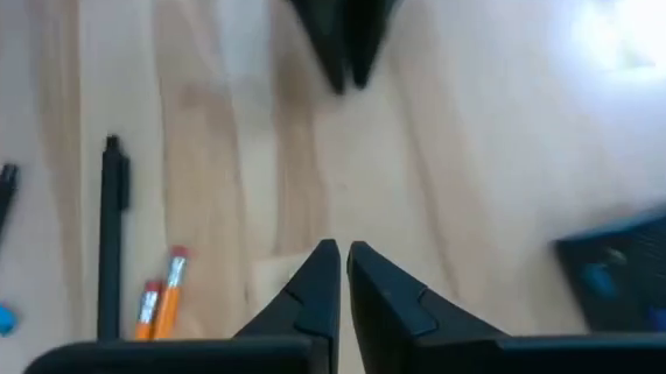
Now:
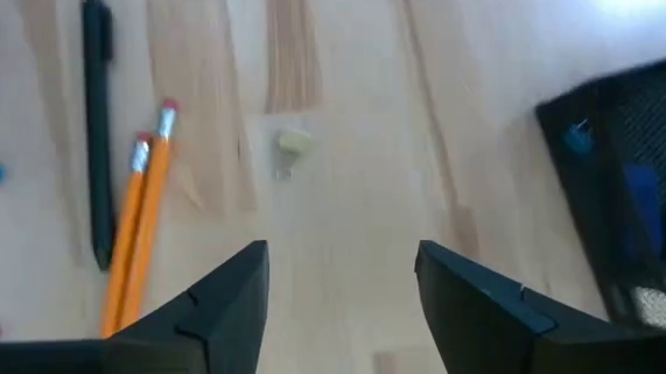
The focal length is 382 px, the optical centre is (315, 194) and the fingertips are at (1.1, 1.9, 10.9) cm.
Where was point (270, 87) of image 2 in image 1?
[278, 231]
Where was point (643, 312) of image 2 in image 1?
out of view
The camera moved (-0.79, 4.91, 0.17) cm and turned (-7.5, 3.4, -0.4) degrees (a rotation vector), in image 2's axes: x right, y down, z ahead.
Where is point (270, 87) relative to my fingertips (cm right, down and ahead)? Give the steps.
In image 1: (278, 231)
Lens distortion: small
Without the rotation = (278, 231) rotated by (7.5, -3.4, 0.4) degrees = (255, 181)
Parallax in y = 181 - 87 = 94 px
Pixels from centre = 181 - 194 = -13 px
Depth = (focal length * move down - pixels from centre * move ahead) / parallax = (382 * 4.91 - (-13) * 0.17) / 94 = (1875.62 - (-2.21)) / 94 = 1877.83 / 94 = 20.0 cm
Right of the camera = (x - centre x) * depth / focal length = (270 - 315) * 20.0 / 382 = -2.4 cm
Down from the camera = (y - centre y) * depth / focal length = (87 - 194) * 20.0 / 382 = -5.6 cm
Offset = (right, down, depth) - fingertips = (-2.4, -5.6, 20.0) - (1.1, 1.9, 10.9) = (-3.5, -7.5, 9.1) cm
Would the fingertips close on that exact spot? no
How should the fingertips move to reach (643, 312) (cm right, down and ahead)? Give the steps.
In image 1: out of view, so can't triangulate
Estimated depth ≈ 20.1 cm
Right of the camera ≈ 17.5 cm
Down from the camera ≈ 6.3 cm
Offset = (right, down, depth) - fingertips = (17.5, 6.3, 20.1) - (1.1, 1.9, 10.9) = (16.4, 4.4, 9.2) cm
Would the fingertips close on that exact spot? no
